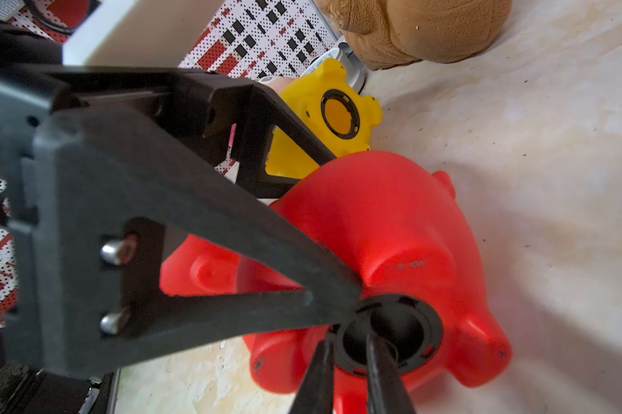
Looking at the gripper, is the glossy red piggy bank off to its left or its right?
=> Right.
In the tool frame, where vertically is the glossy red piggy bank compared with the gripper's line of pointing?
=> Up 0.043m.
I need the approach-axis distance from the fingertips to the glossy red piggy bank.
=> 0.022m.
